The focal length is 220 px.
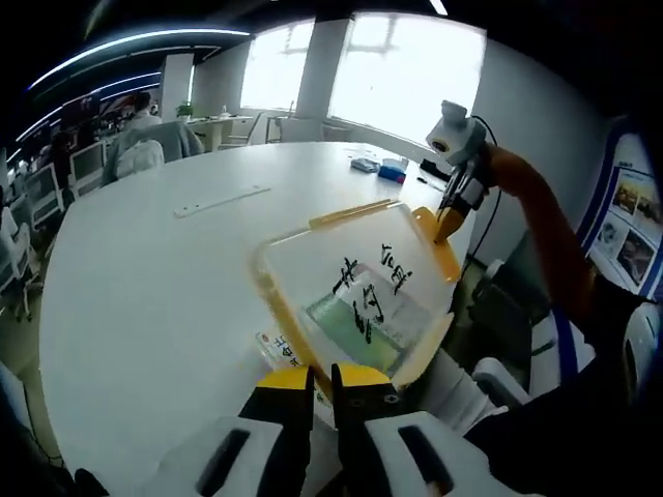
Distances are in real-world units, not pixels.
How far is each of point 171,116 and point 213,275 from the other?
570.4cm

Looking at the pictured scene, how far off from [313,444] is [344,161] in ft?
3.831

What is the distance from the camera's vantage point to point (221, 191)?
0.578 m

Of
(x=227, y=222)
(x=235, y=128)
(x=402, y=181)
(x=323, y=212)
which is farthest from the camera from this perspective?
(x=235, y=128)

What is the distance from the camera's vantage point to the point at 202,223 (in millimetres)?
442

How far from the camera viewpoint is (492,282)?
1.032 meters

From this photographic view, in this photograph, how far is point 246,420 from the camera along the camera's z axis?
0.056m

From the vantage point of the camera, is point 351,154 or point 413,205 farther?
point 351,154

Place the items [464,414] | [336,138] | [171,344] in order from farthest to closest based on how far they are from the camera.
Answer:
[336,138], [464,414], [171,344]

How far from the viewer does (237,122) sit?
2648mm

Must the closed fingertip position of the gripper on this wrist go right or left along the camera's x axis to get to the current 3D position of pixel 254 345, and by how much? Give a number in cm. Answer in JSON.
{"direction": "left", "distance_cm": 9.4}

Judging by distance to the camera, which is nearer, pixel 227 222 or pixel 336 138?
pixel 227 222

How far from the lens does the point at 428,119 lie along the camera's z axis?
1.777 metres

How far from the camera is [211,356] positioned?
23.3 centimetres

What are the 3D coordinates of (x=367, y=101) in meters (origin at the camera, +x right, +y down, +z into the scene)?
(0.475, -1.953, 2.106)

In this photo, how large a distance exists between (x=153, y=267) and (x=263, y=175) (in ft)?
1.723

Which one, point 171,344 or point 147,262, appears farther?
point 147,262

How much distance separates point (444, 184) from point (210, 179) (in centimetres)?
134.7

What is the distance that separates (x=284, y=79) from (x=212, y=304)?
3855 millimetres

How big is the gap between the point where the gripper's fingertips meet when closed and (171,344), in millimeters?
242

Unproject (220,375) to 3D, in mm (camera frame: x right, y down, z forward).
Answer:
(-132, 138, 218)

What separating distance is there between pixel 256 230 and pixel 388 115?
2.420 meters

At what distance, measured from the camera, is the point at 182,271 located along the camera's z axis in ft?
1.070

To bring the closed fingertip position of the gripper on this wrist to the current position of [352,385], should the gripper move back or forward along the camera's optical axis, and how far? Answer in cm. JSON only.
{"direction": "back", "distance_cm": 3.8}

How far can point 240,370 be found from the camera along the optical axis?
0.757 ft

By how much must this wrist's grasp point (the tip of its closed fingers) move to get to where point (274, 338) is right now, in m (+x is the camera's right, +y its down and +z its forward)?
(-0.053, 0.027, 0.086)

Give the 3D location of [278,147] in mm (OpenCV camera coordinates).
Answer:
(-284, -653, 1099)
